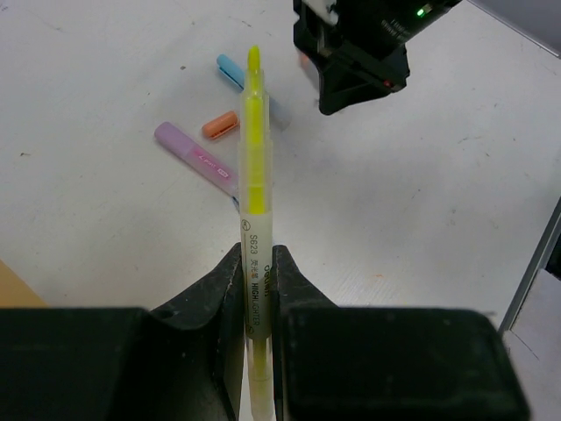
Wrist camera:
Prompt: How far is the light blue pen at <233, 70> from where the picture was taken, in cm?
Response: approximately 41.6 cm

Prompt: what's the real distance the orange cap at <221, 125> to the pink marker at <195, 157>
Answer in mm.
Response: approximately 48 mm

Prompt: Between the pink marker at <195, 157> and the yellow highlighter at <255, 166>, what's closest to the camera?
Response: the yellow highlighter

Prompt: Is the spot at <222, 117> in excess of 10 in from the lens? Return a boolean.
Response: true

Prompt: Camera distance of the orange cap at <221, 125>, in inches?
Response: approximately 15.4 in

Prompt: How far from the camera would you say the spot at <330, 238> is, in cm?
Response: approximately 38.5 cm

